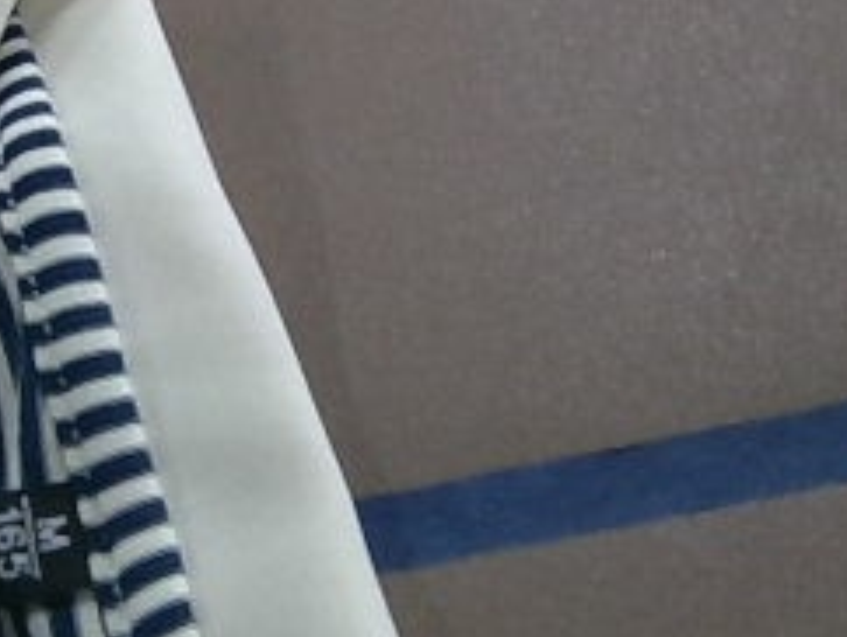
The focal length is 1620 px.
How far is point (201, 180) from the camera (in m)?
0.209
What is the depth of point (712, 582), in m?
0.183
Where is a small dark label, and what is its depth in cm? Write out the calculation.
Pixel: (33, 561)
Edges: (19, 494), (37, 605)
Size in the image = sqrt((37 - 19)^2 + (605 - 494)^2) = 112 px
Physical size ≈ 1.3 cm
Depth = focal length * physical size / size in the image = 1620 * 1.3 / 112 = 18.8 cm
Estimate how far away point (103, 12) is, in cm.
22.3
